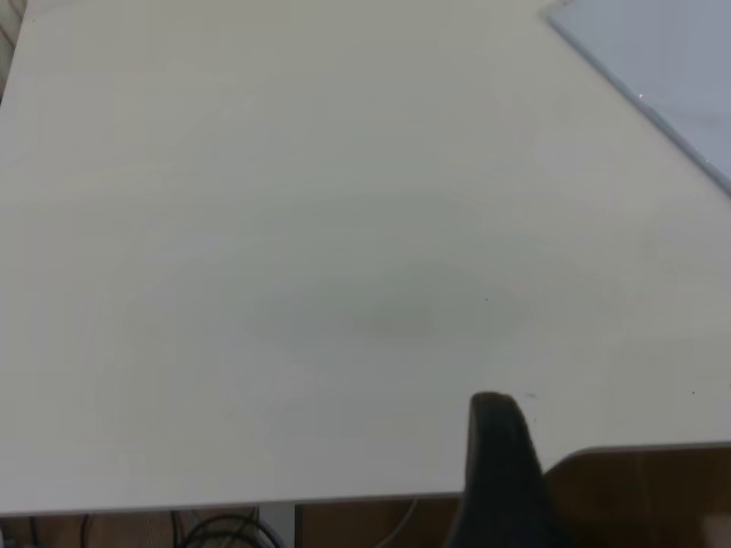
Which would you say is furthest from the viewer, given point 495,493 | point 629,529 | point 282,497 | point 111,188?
point 629,529

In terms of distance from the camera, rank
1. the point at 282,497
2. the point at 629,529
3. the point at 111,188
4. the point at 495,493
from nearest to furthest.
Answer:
1. the point at 495,493
2. the point at 282,497
3. the point at 111,188
4. the point at 629,529

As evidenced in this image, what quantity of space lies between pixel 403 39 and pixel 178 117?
205 mm

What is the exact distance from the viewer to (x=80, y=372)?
49.7 centimetres

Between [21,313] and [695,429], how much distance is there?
1.569 ft

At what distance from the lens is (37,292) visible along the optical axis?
526 millimetres

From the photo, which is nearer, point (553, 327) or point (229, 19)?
point (553, 327)

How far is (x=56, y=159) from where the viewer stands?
57.7 centimetres

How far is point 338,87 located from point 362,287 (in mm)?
190

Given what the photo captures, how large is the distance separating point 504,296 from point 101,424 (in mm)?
295

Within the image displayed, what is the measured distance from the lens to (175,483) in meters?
0.46

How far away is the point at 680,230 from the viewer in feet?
1.72

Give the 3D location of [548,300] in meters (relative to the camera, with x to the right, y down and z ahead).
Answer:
(0.126, 0.013, 0.505)

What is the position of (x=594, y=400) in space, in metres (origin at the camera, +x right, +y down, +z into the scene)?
(0.149, 0.079, 0.473)

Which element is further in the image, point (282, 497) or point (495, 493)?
point (282, 497)

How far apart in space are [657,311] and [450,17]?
12.38 inches

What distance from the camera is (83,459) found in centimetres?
47.1

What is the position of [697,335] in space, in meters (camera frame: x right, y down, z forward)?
(0.225, 0.037, 0.490)

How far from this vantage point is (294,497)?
454mm

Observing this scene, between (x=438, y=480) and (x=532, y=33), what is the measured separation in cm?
39.1

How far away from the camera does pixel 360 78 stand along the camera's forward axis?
600 millimetres

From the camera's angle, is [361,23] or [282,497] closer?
[282,497]

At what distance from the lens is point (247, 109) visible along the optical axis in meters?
0.59
